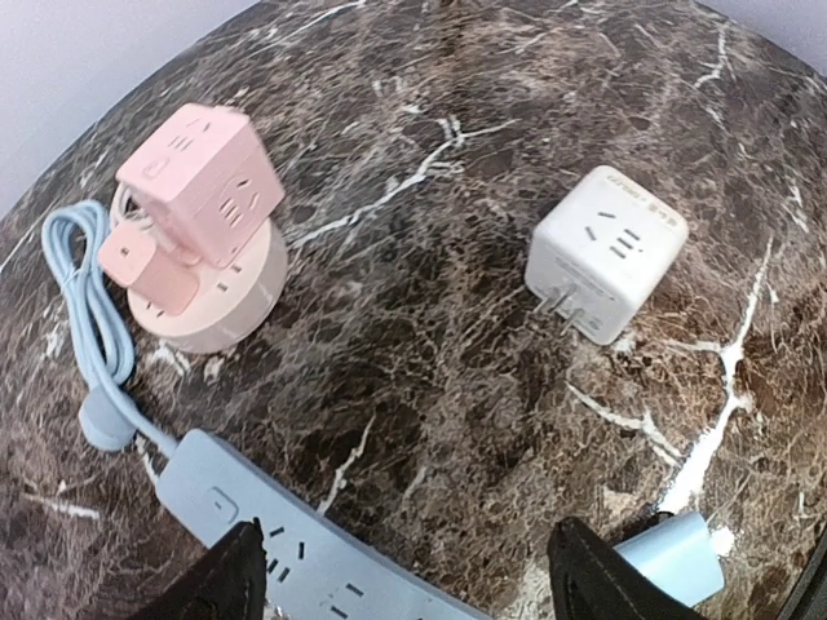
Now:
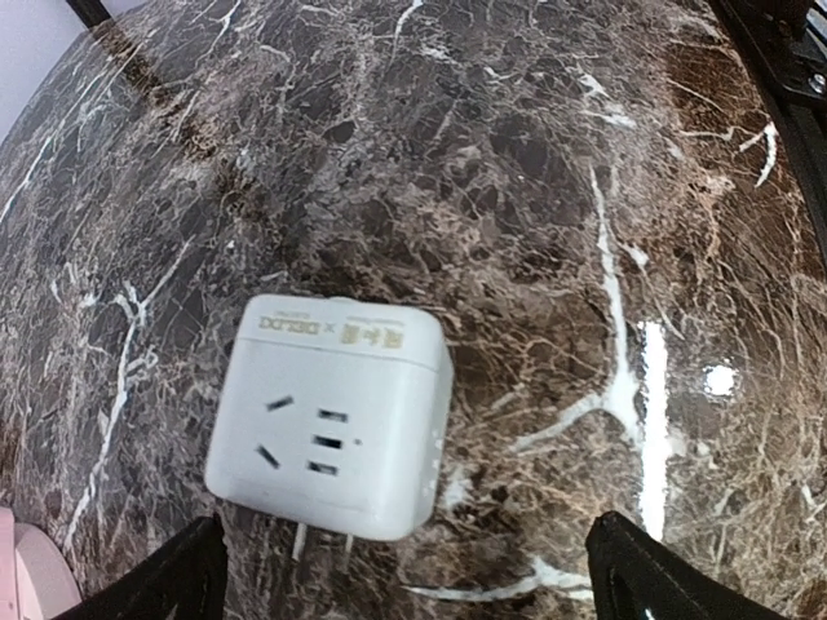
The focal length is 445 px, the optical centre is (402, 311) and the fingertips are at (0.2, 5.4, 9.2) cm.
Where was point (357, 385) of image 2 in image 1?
[648, 228]
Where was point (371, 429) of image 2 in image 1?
[649, 249]
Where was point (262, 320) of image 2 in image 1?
[609, 176]
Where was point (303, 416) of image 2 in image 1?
[616, 226]
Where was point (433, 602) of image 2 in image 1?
[577, 401]
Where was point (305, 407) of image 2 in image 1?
[619, 223]
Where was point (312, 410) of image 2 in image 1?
[622, 226]
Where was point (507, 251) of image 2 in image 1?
[707, 245]
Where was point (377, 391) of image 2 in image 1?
[657, 236]
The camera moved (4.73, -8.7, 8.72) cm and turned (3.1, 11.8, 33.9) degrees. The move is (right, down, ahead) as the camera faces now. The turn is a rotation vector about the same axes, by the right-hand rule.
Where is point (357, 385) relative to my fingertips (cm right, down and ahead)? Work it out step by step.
Match in image 1: (648, 228)
Lens distortion: too large to triangulate
Estimated depth ≈ 10.2 cm
Right of the camera = (x - centre x) × depth / focal length = (357 - 402) × 10.2 / 445 = -1.0 cm
Down from the camera = (y - centre y) × depth / focal length = (385 - 311) × 10.2 / 445 = 1.7 cm
Offset = (right, down, depth) - fingertips = (-1.0, 1.7, 10.2) - (0.2, 5.4, 9.2) = (-1.2, -3.7, 1.0) cm
Between the fingers? no
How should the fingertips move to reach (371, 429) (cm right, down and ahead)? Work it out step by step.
Match in image 1: (649, 249)
Lens distortion: too large to triangulate
Estimated depth ≈ 9.8 cm
Right of the camera = (x - centre x) × depth / focal length = (371 - 402) × 9.8 / 445 = -0.7 cm
Down from the camera = (y - centre y) × depth / focal length = (429 - 311) × 9.8 / 445 = 2.6 cm
Offset = (right, down, depth) - fingertips = (-0.7, 2.6, 9.8) - (0.2, 5.4, 9.2) = (-0.9, -2.8, 0.6) cm
Between the fingers? no
